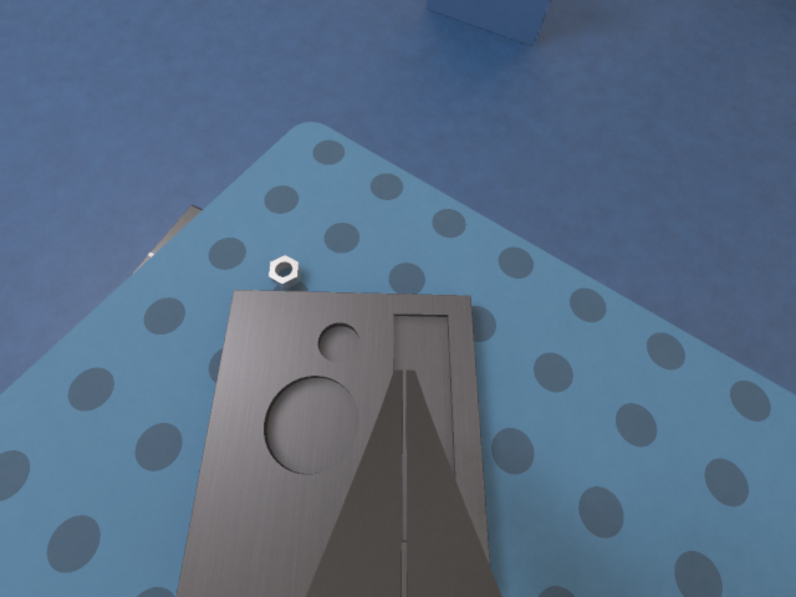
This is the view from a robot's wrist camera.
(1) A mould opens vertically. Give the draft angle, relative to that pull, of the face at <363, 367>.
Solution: 90 degrees.
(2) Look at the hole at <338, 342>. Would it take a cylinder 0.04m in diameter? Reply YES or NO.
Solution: NO.
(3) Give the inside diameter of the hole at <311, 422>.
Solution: 0.05m.
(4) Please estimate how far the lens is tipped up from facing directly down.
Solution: 22 degrees.
